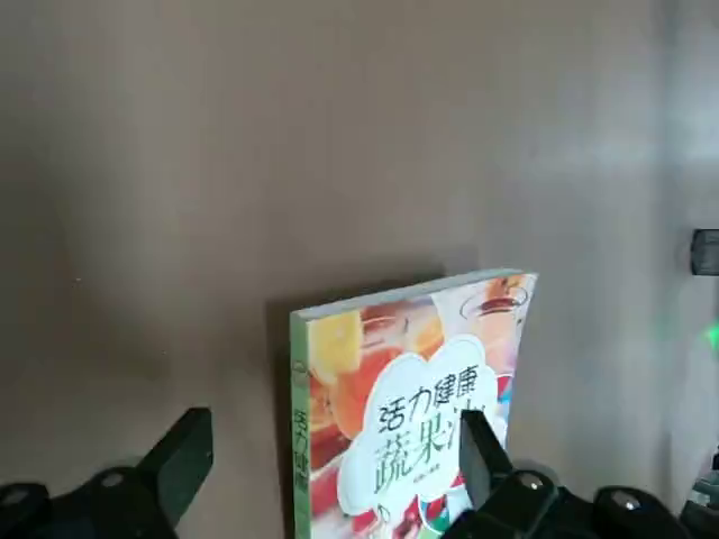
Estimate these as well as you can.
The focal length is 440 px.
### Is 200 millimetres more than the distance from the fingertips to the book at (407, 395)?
yep

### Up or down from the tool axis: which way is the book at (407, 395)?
down

